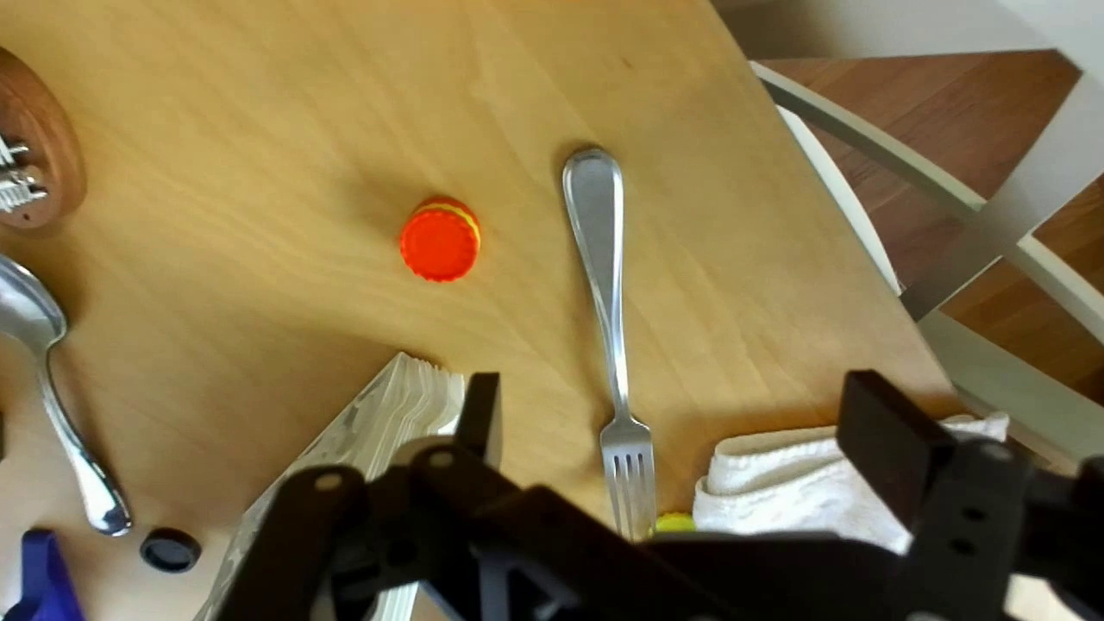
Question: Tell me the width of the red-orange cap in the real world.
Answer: 33 millimeters.

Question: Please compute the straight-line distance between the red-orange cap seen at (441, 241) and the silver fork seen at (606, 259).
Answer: 71 millimeters.

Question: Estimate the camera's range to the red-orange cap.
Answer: 260 millimeters.

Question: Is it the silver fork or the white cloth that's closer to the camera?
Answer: The silver fork.

